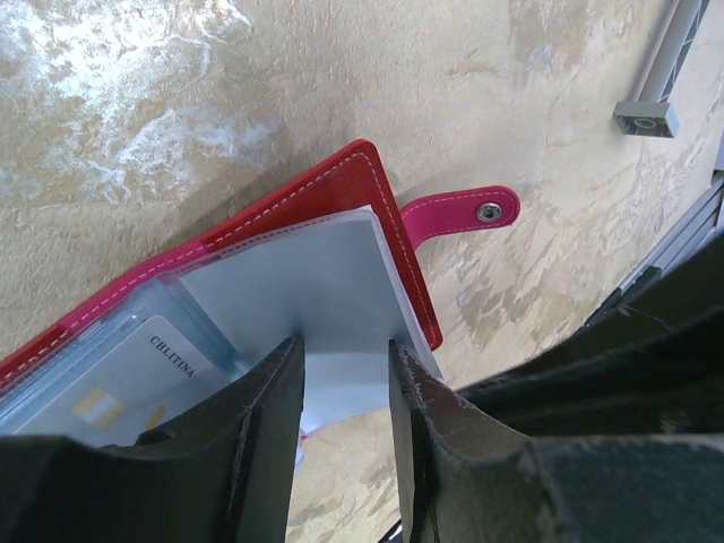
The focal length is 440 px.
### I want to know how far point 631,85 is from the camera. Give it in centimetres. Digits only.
29.5

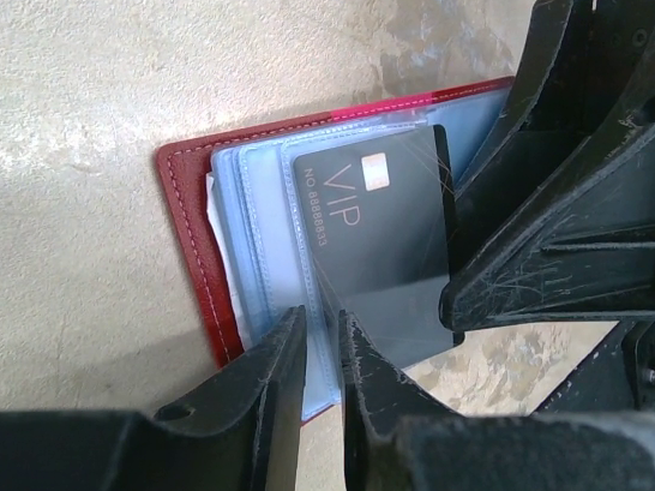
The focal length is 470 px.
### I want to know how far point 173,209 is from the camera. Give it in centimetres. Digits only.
13.6

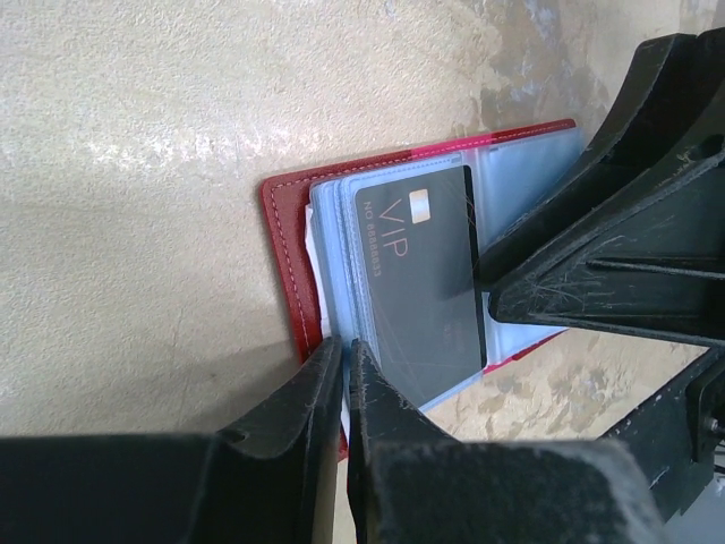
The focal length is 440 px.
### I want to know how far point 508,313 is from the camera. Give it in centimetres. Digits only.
15.2

